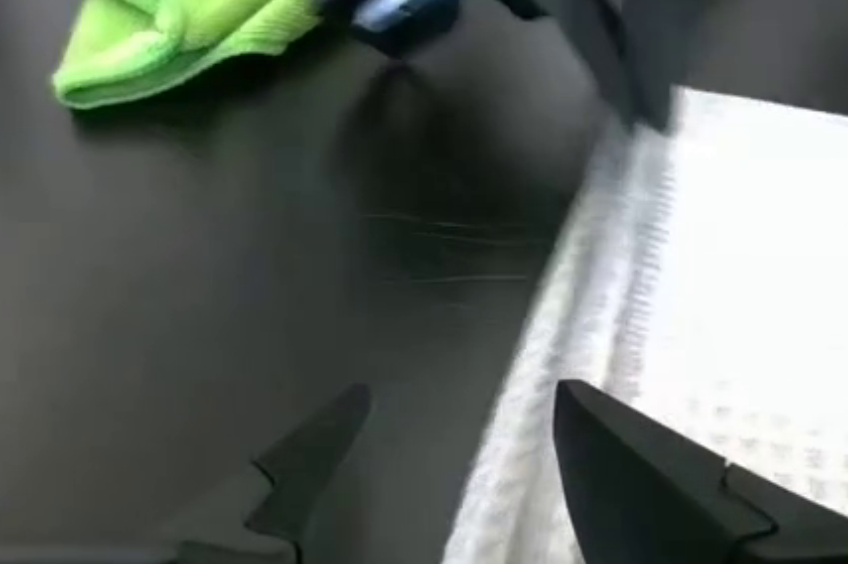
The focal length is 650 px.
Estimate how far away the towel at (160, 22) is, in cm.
25.7
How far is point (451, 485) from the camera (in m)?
0.157
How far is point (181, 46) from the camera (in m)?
0.233
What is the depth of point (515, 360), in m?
0.177
